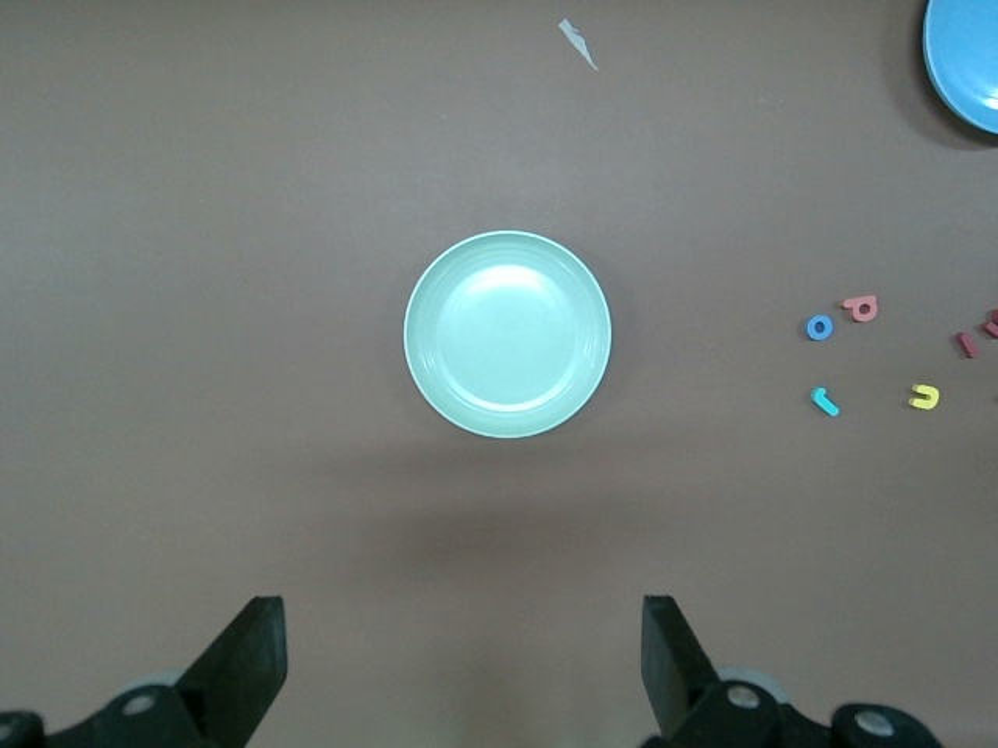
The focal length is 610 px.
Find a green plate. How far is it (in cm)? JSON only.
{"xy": [507, 335], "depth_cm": 59.7}
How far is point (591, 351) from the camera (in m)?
0.59
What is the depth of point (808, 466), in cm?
61.8
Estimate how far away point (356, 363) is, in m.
0.60
